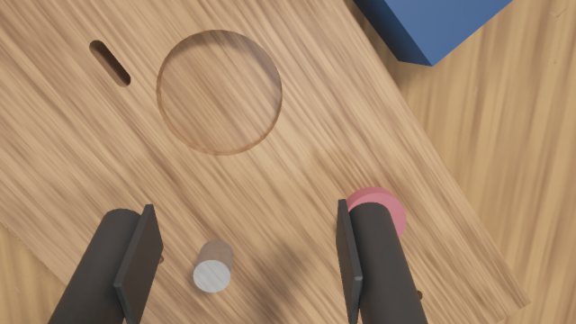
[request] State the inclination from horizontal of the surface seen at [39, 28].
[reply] 0 degrees
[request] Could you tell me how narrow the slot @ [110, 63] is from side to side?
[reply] 5 millimetres
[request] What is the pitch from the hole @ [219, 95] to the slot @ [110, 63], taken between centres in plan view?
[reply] 36 millimetres
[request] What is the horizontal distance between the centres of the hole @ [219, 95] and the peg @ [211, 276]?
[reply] 60 millimetres
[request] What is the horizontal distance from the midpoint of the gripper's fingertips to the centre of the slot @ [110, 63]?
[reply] 60 millimetres
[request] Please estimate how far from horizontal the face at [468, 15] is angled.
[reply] 0 degrees
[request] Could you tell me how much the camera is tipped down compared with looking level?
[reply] 73 degrees
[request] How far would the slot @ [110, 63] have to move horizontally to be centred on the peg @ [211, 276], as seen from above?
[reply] 77 millimetres
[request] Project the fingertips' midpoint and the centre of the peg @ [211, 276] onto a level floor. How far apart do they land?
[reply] 33 millimetres
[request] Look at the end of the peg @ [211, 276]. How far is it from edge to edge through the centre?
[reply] 13 millimetres
